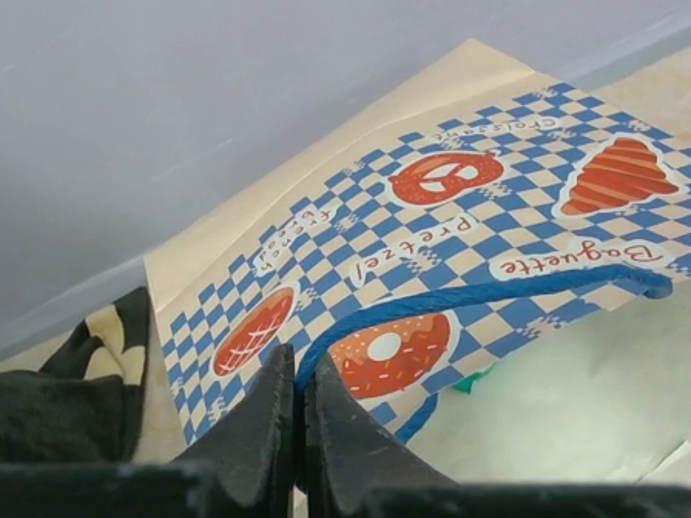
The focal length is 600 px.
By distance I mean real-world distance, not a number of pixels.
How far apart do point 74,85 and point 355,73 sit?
0.717 feet

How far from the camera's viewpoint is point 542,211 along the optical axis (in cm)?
24.8

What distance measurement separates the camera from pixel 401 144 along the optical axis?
33.1 cm

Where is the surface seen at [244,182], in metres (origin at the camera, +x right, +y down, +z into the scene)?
(-0.093, -0.069, 0.549)

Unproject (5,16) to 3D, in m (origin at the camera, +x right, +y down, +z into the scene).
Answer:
(-0.222, -0.159, 0.380)

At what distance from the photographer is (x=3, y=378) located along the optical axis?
0.445 meters

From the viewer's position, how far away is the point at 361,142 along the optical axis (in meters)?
0.350

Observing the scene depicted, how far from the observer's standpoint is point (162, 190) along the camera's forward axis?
52.6 centimetres

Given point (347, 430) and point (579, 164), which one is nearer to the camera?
point (347, 430)

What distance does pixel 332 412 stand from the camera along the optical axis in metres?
0.100

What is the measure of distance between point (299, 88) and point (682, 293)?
327 mm

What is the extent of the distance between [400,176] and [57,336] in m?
0.423

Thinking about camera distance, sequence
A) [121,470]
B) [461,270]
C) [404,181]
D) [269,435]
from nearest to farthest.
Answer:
[121,470] < [269,435] < [461,270] < [404,181]

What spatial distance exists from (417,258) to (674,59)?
43.2 centimetres

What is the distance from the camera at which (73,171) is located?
48.4 centimetres

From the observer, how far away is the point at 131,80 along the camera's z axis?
44.4 centimetres

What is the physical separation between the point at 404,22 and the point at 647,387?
0.321m

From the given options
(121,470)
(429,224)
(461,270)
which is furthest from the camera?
(429,224)

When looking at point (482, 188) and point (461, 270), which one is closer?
point (461, 270)

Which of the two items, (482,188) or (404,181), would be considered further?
(404,181)

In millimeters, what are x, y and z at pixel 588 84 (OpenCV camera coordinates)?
(218, -158, 567)

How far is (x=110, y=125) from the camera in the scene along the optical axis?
18.29 inches

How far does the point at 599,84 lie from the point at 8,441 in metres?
0.567
